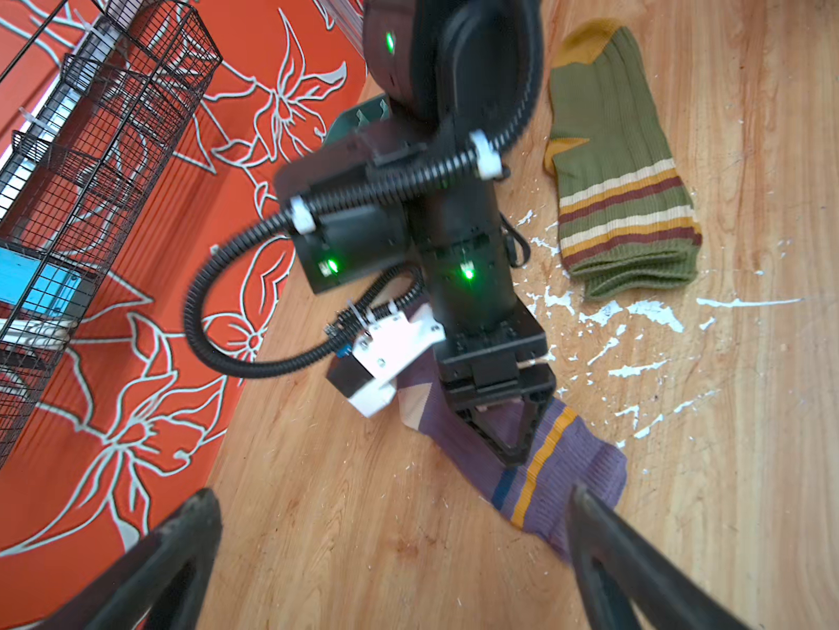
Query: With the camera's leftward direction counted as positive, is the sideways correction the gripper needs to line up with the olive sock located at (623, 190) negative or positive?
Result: negative
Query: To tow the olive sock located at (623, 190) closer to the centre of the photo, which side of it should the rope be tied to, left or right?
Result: left
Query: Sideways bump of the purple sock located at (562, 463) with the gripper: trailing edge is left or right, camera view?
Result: left
